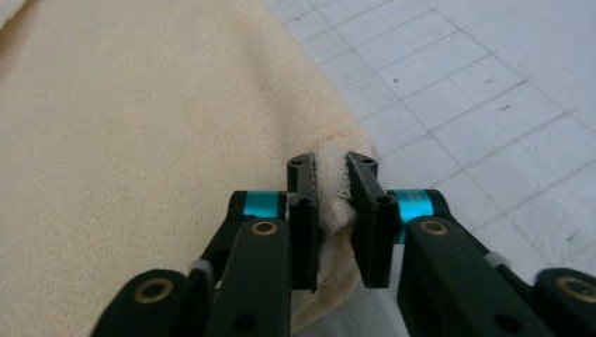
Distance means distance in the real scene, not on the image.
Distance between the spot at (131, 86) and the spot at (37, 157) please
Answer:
5.4 centimeters
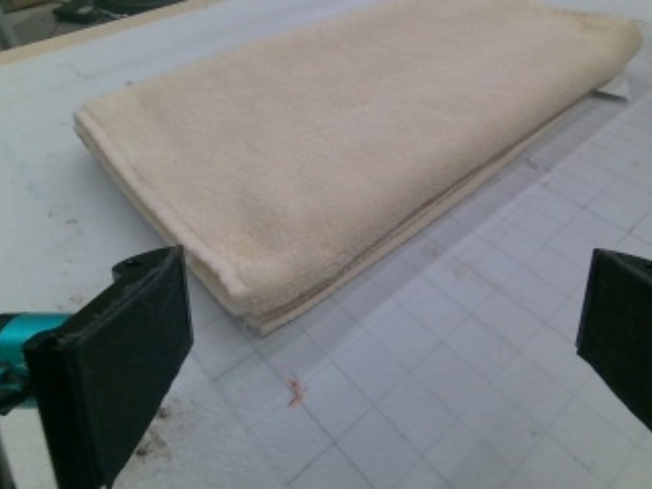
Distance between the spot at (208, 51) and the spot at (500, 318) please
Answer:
30.5 centimeters
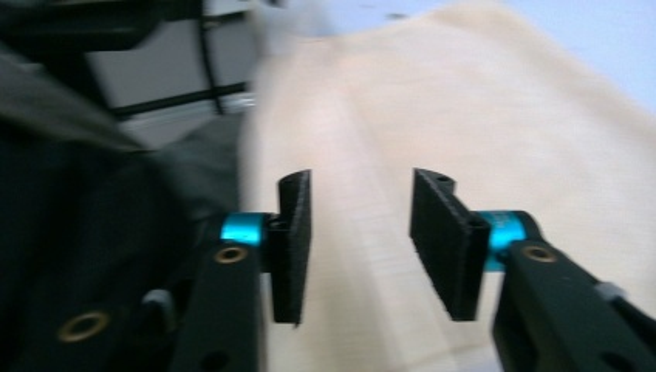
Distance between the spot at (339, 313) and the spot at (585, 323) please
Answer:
14.7 centimeters
